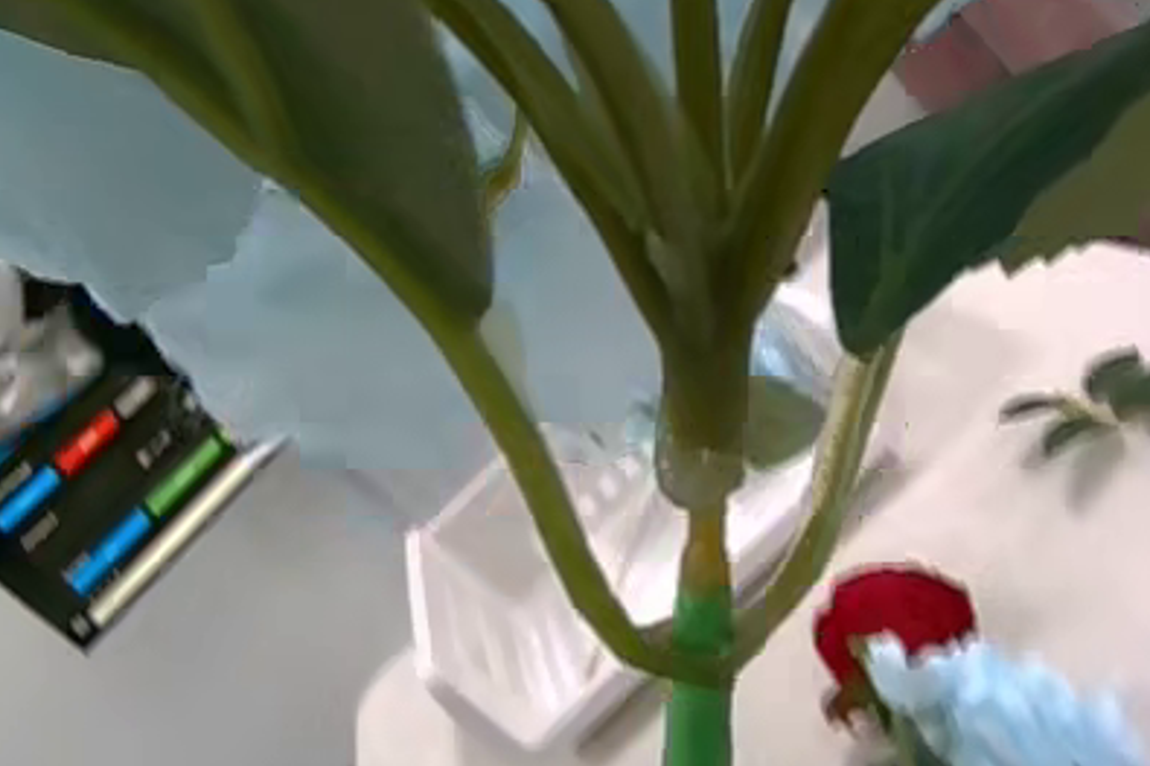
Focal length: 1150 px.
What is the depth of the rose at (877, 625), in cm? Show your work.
Physical span ≈ 7.5 cm
Endpoints: (824, 663), (944, 580)
Span in pixels = √((944 - 824)² + (663 - 580)²) = 146 px
Depth = focal length × physical span / span in pixels = 1150 × 7.5 / 146 = 59.1 cm
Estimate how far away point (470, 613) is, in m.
0.91
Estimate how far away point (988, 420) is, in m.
0.75
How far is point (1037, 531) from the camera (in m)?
0.64
